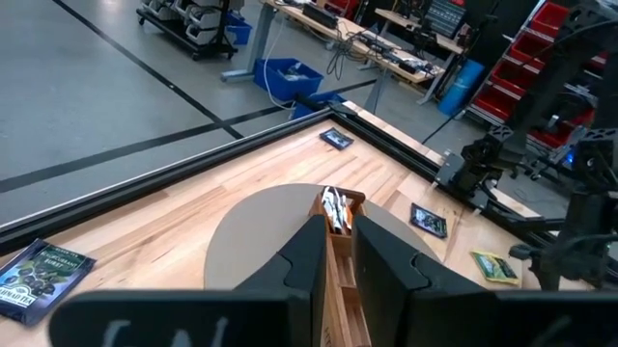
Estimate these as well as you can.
lateral delta fingertips to the dark green tea packet at (43, 273)
(in centimetres) Format: JSON Use signs: + is right.
Answer: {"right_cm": -27.5}
What distance separates the dark green tea packet at (43, 273) from the camera? (in centimetres) Format: JSON
Answer: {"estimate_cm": 30.5}
Would you say the end effector should go up or down, in its camera view, to point directly at the dark green tea packet at (43, 273)? Format: JSON
Answer: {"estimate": "down"}
